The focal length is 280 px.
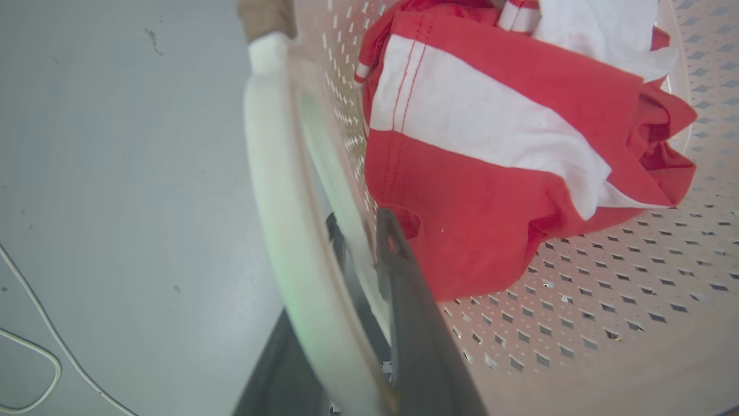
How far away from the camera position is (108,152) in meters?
0.367

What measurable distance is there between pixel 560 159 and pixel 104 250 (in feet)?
1.810

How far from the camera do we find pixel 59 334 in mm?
426

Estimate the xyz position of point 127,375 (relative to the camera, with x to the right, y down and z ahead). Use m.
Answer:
(-0.390, 0.284, 0.432)

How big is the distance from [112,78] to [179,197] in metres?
0.174

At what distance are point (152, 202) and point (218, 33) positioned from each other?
0.238 meters

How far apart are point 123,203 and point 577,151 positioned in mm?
509

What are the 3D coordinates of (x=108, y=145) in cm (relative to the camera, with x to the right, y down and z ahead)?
(-35.0, -7.2, 36.5)

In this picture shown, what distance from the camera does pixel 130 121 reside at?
0.358 metres

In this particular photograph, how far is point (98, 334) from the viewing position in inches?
16.57

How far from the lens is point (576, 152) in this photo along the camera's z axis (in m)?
0.151

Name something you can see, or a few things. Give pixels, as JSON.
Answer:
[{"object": "white side handle", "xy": [277, 190]}]

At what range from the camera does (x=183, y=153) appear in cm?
36.4

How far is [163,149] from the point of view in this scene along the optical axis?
1.196ft

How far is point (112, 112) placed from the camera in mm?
356
